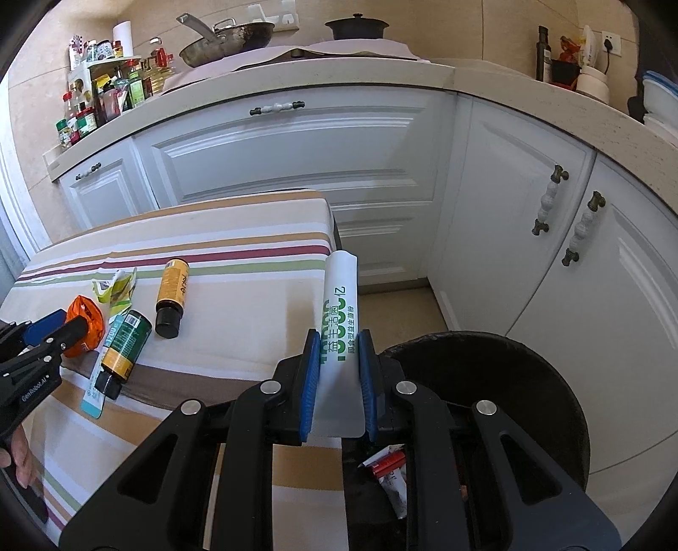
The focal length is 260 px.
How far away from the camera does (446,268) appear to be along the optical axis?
737 millimetres

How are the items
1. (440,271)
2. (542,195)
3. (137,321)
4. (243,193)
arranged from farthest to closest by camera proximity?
(440,271)
(243,193)
(542,195)
(137,321)

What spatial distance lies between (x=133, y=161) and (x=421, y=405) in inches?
30.58

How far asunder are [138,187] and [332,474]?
0.781 meters

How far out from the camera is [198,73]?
47.7 cm

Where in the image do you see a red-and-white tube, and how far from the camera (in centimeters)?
(388, 464), 26.9 centimeters

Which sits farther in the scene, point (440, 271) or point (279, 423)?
point (440, 271)

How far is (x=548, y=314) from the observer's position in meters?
0.328

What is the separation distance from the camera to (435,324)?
860 millimetres

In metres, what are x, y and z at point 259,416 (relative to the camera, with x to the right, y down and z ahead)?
(-0.022, 0.039, 0.062)

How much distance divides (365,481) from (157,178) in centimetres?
78.9

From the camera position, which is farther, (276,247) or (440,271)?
(440,271)

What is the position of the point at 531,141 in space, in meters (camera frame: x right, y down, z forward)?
(0.316, -0.218, 0.305)

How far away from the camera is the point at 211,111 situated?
1.489ft

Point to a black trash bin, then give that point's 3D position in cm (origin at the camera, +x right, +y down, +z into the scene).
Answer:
(508, 373), at (18.0, 10.7, 22.2)

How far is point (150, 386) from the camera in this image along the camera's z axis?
0.132 metres

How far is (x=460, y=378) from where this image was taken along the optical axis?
25.1cm

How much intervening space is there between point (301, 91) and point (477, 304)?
2.098ft

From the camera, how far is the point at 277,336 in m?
0.164
